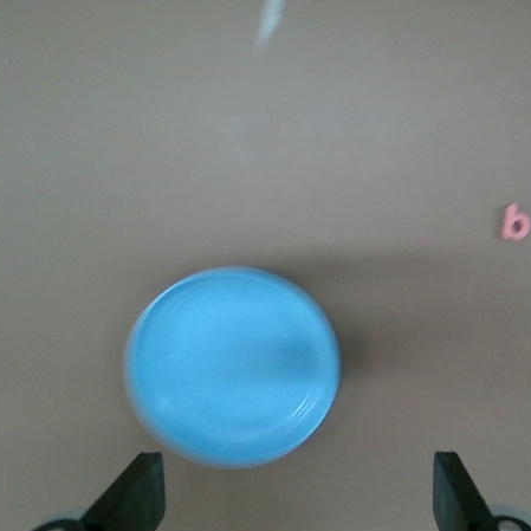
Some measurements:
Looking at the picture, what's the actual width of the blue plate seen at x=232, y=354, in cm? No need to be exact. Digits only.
20
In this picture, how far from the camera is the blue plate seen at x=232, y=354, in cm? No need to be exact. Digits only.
45
